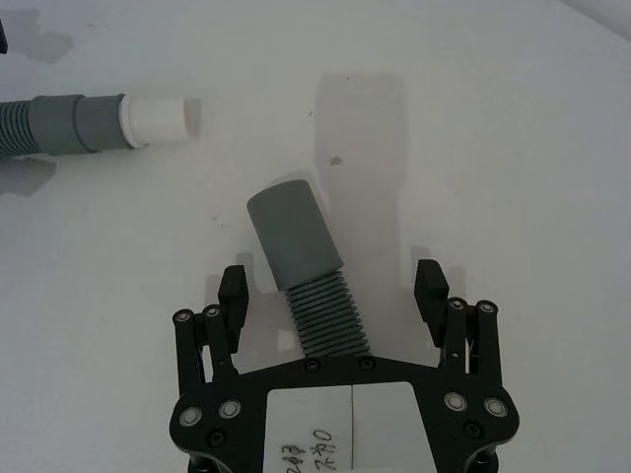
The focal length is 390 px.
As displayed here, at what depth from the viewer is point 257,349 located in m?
0.178

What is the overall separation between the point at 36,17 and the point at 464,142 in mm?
284

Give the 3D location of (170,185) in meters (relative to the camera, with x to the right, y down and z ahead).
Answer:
(-0.079, -0.027, 0.207)

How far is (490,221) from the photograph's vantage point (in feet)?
0.624

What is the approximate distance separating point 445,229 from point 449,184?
25 mm

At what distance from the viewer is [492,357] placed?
0.435 feet

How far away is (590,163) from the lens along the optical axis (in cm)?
19.9

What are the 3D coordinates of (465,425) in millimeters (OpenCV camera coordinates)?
(39, 49, 100)

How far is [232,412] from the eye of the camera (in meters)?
0.103

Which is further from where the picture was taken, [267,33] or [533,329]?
[267,33]

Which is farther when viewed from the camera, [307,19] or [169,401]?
[307,19]

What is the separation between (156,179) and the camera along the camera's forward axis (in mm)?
208

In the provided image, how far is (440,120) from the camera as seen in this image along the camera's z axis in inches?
8.48

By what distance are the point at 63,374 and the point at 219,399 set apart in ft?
0.372

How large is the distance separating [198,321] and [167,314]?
0.133 ft

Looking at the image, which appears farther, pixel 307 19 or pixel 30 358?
pixel 307 19

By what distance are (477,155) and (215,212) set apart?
0.465 ft

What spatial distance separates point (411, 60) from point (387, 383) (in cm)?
19.6

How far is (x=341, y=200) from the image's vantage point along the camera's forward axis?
0.657 ft

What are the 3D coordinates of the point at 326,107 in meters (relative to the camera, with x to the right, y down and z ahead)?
(0.005, -0.074, 0.224)

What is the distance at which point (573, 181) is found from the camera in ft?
0.641
